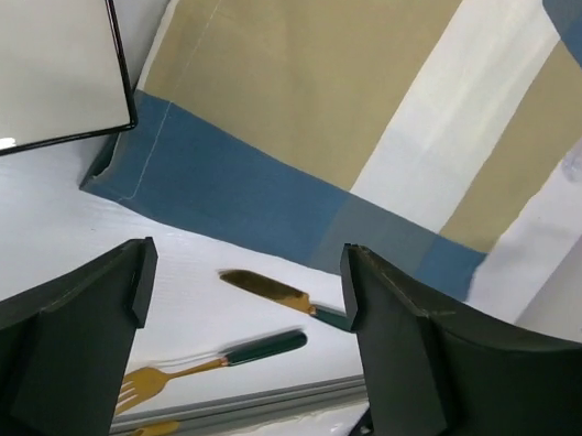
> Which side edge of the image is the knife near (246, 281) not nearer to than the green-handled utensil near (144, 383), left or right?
left
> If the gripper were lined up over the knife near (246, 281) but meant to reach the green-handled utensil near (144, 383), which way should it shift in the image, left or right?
left
